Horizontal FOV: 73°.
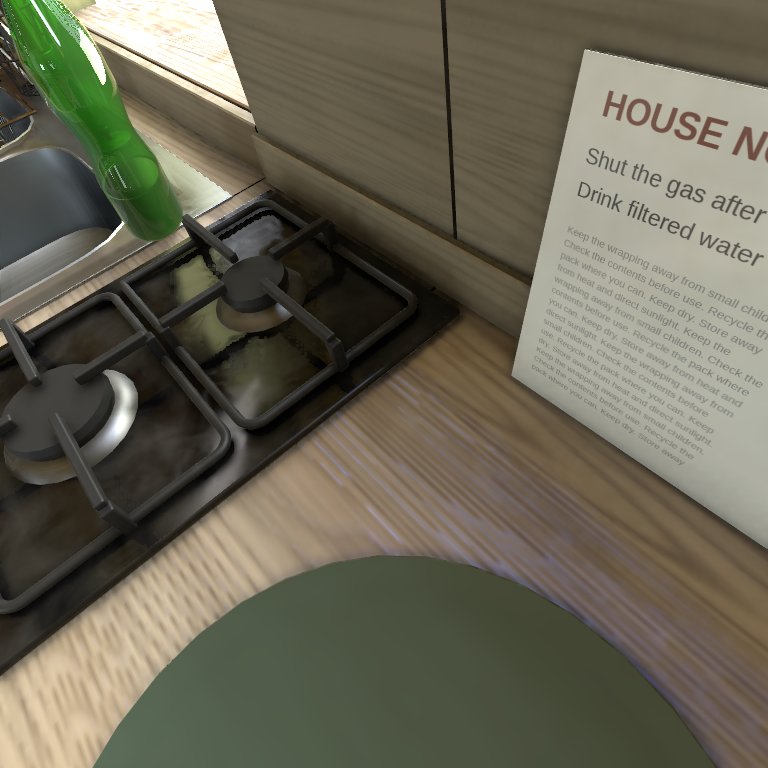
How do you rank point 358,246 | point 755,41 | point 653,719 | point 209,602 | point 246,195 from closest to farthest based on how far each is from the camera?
point 755,41
point 653,719
point 209,602
point 358,246
point 246,195

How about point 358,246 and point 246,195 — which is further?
point 246,195

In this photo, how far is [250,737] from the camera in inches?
10.75

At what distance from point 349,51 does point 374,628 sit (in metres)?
0.39

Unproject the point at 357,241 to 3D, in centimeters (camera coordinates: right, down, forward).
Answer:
(-2.7, -14.5, 52.4)

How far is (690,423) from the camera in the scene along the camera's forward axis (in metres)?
0.29

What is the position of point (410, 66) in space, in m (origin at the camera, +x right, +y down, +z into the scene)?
(0.017, -0.207, 0.335)

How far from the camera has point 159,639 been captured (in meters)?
0.32

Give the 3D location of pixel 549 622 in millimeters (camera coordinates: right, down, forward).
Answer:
(91, 130, 282)

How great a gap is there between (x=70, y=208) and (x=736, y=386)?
3.110ft

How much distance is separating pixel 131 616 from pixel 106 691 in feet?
0.14

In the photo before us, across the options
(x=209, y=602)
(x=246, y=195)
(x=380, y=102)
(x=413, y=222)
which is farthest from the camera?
(x=246, y=195)

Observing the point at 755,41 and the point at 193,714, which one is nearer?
the point at 755,41

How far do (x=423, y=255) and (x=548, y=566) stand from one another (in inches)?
10.54

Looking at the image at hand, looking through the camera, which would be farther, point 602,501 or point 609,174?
point 602,501

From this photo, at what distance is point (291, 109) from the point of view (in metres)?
0.49

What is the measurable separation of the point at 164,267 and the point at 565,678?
0.50 m

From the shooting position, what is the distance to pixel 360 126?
0.42 m

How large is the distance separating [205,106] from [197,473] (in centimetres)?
50.3

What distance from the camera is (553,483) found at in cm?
33.7

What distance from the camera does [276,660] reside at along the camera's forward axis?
294 mm

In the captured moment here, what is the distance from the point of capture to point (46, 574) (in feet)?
1.13

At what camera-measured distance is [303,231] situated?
1.542ft
